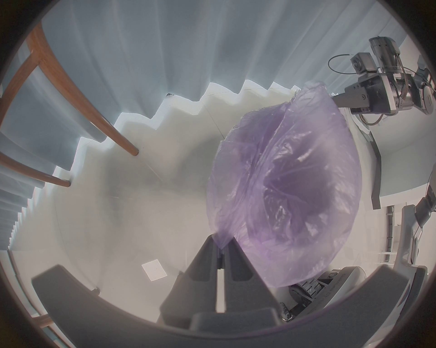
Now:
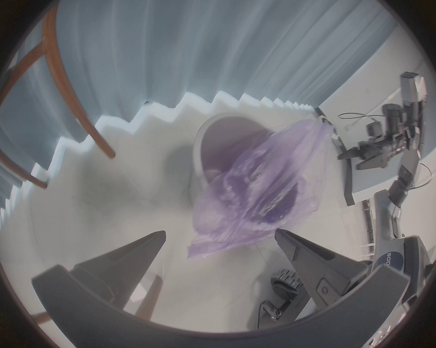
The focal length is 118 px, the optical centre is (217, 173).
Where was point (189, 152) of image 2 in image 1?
[216, 148]
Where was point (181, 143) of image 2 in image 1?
[207, 137]
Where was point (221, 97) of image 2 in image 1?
[249, 86]
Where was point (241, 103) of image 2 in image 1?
[271, 92]
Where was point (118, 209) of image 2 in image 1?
[143, 205]
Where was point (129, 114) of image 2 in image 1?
[150, 110]
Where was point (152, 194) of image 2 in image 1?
[177, 192]
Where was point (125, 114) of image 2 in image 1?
[145, 109]
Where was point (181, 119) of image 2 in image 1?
[206, 111]
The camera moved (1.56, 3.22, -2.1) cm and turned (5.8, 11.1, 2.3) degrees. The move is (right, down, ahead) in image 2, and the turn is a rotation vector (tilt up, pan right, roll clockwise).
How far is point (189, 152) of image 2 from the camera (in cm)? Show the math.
Same point in image 1: (216, 148)
Lens distortion: small
Without the rotation = (216, 148) rotated by (-5.8, -11.1, -2.3) degrees = (192, 160)
Parallax in y = 160 - 152 = 8 px, too small to triangulate
Depth ≈ 44.0 cm
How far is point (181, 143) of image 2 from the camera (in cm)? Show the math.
Same point in image 1: (207, 137)
Lens distortion: small
Without the rotation = (207, 137) rotated by (-5.8, -11.1, -2.3) degrees = (183, 150)
Parallax in y = 150 - 143 = 7 px, too small to triangulate
Depth ≈ 44.2 cm
